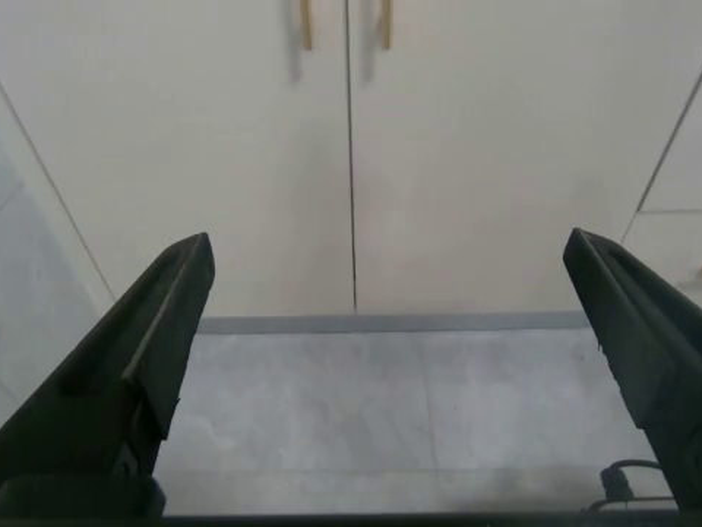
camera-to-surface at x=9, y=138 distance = 592 millimeters.
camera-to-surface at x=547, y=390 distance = 813 millimeters.
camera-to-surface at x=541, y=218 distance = 672 millimeters.
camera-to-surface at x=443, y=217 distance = 671 millimeters.
